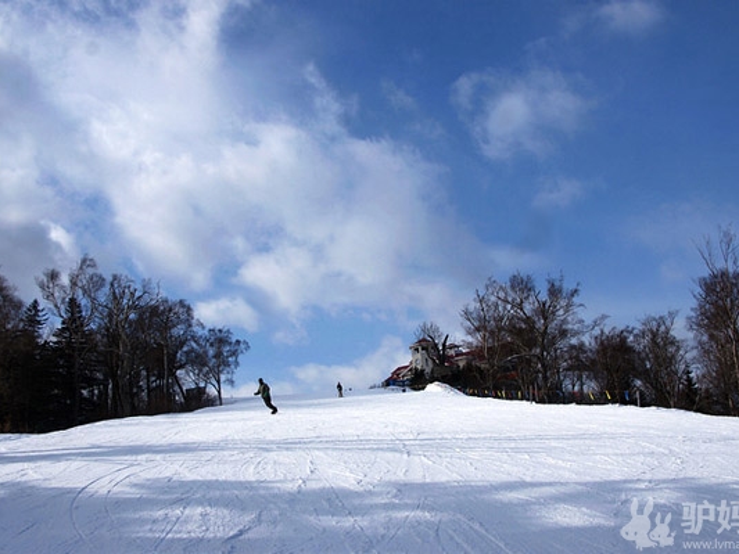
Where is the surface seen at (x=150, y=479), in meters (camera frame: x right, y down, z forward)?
(-3.29, 3.06, 7.85)

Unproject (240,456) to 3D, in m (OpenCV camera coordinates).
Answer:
(-2.45, 3.42, 9.87)

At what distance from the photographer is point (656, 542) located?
192 inches

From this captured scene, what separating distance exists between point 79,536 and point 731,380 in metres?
43.9

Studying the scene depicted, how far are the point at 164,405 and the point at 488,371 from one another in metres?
33.3

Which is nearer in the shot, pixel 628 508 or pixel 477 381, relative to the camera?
pixel 628 508

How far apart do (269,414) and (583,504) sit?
18203 mm

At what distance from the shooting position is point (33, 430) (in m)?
41.0

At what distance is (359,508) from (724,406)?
190ft

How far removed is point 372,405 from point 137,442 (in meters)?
16.7

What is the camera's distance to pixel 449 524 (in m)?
5.48

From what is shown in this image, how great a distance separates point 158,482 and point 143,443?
5.32 m

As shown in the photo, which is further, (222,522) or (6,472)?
(6,472)

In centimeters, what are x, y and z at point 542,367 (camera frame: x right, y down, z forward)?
(1560, 818, 4608)

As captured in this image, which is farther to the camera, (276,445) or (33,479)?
(276,445)

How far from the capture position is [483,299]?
57.1 m

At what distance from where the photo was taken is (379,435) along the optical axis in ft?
42.0

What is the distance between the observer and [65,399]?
5088 centimetres

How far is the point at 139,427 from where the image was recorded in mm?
17921

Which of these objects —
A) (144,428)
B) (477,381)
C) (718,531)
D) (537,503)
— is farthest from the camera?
(477,381)

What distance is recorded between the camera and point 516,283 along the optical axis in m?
52.5

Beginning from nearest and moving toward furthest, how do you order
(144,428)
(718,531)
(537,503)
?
1. (718,531)
2. (537,503)
3. (144,428)

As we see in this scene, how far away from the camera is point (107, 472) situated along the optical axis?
8451 millimetres
